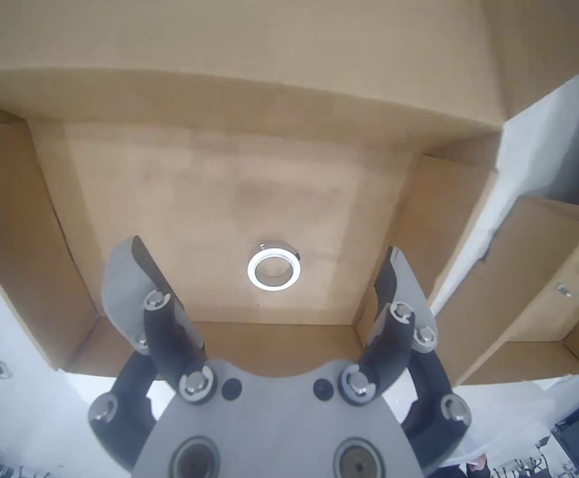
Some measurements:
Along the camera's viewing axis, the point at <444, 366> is 24.1 centimeters out.
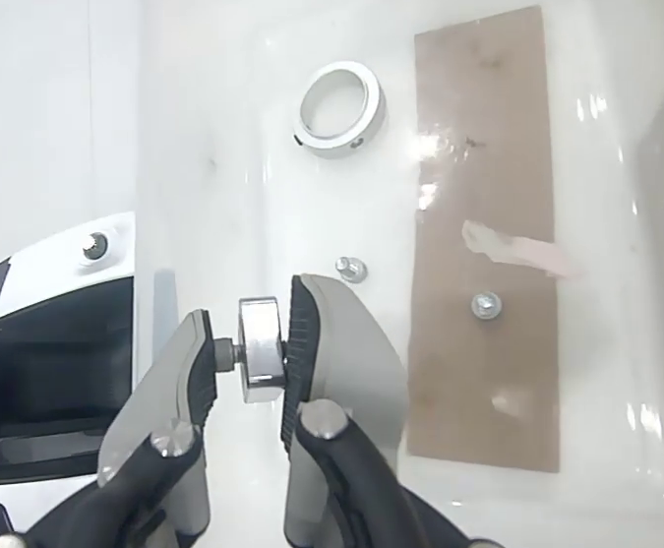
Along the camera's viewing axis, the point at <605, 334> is 21.6 centimeters out.
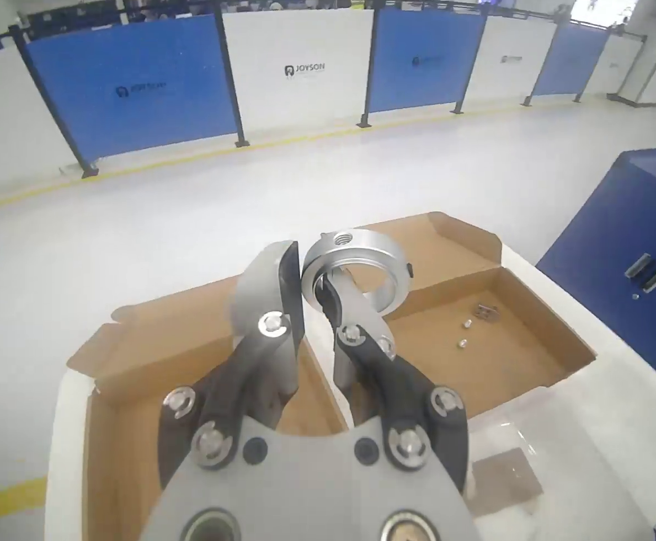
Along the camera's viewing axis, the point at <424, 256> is 59.2 centimeters out.
